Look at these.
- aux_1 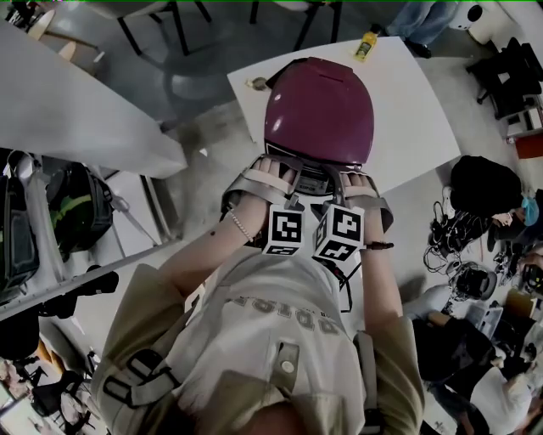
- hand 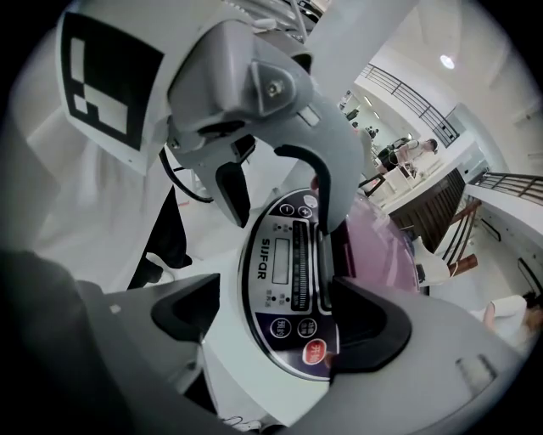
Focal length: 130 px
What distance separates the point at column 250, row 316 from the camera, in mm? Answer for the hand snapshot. 80 mm
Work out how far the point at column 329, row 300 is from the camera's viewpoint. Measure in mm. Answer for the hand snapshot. 88 mm
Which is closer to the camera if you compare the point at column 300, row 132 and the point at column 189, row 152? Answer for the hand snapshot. the point at column 300, row 132
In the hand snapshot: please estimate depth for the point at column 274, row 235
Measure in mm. 118 mm
